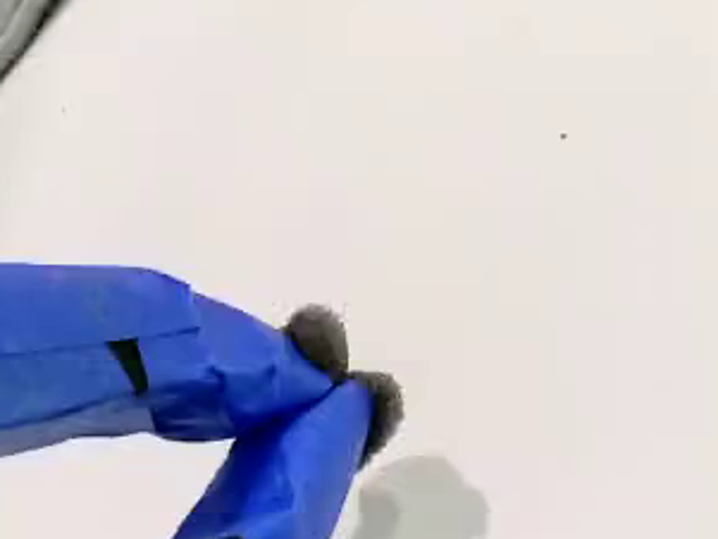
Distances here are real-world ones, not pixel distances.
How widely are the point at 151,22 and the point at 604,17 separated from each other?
0.399 ft

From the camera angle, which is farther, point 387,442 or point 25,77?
point 25,77

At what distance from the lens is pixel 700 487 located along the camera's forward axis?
0.440 ft

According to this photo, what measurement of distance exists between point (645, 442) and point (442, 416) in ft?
0.111

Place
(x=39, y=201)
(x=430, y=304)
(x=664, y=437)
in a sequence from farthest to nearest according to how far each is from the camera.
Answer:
(x=39, y=201)
(x=430, y=304)
(x=664, y=437)

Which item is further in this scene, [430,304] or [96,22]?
[96,22]

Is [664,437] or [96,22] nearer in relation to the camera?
[664,437]

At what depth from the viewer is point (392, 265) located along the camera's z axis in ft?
0.593

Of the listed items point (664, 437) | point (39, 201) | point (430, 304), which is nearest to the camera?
point (664, 437)

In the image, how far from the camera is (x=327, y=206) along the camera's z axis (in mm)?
195

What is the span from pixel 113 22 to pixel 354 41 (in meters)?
0.083

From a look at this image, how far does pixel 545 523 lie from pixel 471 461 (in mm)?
16

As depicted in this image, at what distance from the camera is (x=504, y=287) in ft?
0.541

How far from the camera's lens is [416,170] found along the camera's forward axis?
0.608 feet

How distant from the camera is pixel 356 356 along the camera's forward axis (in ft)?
0.585

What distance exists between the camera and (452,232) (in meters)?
0.175

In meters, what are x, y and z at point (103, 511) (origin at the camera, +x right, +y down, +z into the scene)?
(-0.047, 0.045, 0.202)

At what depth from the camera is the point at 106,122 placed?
9.90 inches

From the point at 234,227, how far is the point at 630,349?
3.52 inches

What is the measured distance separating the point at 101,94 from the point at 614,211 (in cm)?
14.3

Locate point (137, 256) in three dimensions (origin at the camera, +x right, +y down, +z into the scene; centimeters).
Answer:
(-4.5, -0.3, 22.5)

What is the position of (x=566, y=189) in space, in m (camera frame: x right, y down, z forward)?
(0.032, -0.012, 0.164)

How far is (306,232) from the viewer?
0.196 metres
